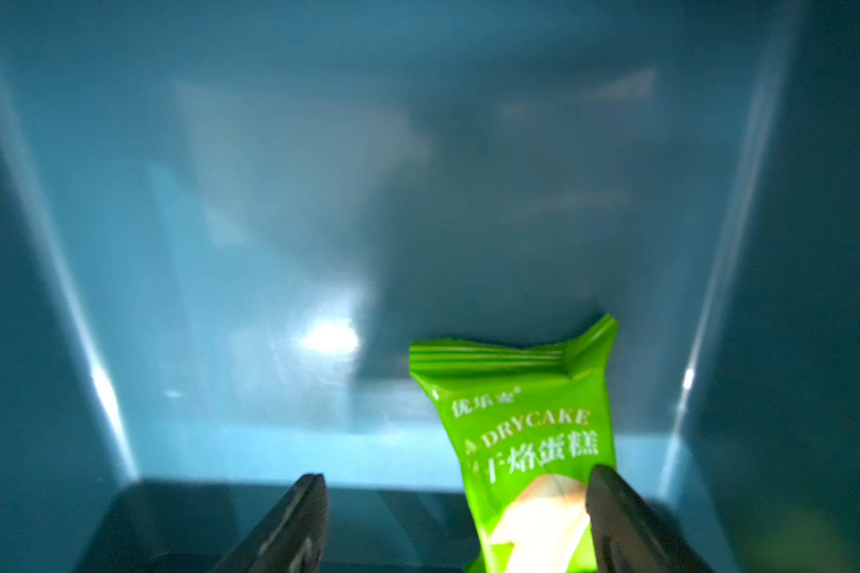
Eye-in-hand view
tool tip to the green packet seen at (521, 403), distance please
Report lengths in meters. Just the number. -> 0.028
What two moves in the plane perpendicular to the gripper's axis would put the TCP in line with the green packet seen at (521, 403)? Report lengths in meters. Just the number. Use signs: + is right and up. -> 0.017, 0.020
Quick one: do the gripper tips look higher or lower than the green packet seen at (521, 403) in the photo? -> lower
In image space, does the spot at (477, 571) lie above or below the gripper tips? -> below
